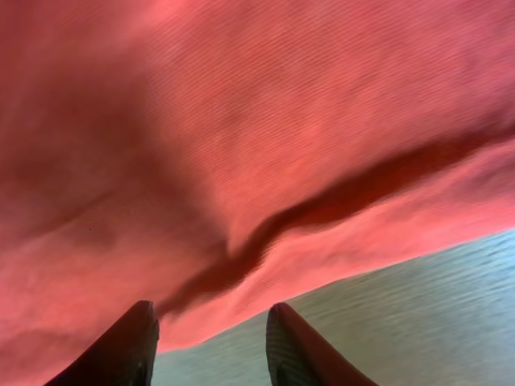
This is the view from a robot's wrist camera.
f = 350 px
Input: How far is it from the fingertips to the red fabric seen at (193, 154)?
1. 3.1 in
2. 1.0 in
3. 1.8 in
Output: 3
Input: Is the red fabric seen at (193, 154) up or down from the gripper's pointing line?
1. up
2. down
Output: 1
